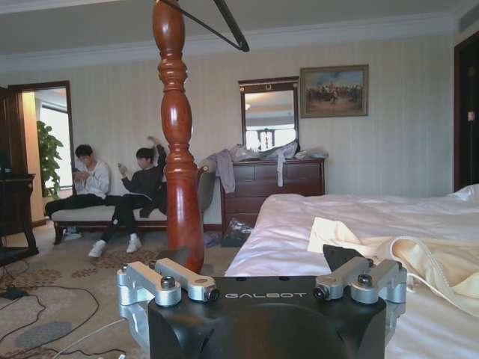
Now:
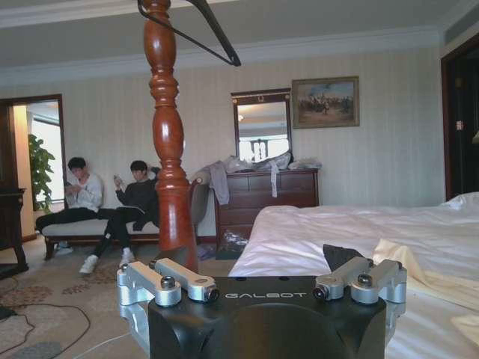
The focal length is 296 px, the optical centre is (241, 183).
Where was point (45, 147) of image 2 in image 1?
[53, 134]
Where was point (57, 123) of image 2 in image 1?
[65, 110]
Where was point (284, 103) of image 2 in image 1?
[291, 92]
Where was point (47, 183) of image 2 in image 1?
[56, 170]
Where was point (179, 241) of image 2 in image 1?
[187, 224]
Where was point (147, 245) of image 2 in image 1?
[153, 232]
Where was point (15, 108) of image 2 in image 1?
[23, 94]
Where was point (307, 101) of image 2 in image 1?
[316, 90]
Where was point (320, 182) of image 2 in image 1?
[326, 171]
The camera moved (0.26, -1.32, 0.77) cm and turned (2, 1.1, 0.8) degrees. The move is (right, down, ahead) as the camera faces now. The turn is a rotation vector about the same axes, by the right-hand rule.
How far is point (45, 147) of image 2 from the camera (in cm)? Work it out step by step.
In image 1: (53, 134)
Lens distortion: small
With the camera's turn undone = (53, 134) rotated by (-2, -1.1, -0.8) degrees = (45, 147)
Parallax in x = 45 - 45 = 0 px, too small to triangulate
Estimated depth: about 498.2 cm
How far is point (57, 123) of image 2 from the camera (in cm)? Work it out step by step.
In image 1: (65, 110)
Lens distortion: small
With the camera's turn undone = (65, 110) rotated by (-2, -1.1, -0.8) degrees = (58, 123)
Parallax in x = 58 - 57 = 1 px, too small to triangulate
Estimated depth: about 422.6 cm
